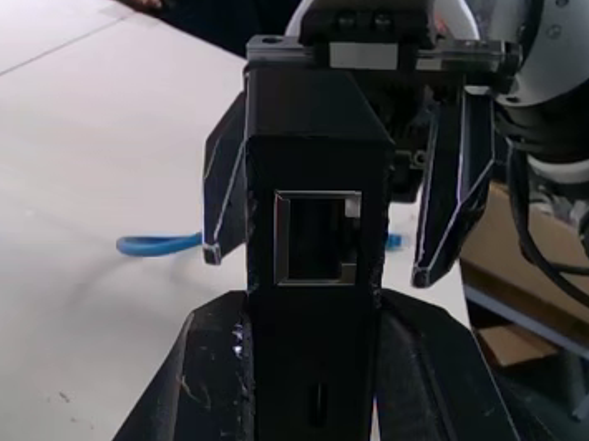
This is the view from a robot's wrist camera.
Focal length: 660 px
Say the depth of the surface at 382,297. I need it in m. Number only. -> 0.097
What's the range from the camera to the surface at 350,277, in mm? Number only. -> 94
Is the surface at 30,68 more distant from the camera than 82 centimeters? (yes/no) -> no
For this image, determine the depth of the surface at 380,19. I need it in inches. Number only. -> 6.9
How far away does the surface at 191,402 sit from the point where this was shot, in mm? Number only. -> 69
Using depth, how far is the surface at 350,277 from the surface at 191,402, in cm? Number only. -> 3.3
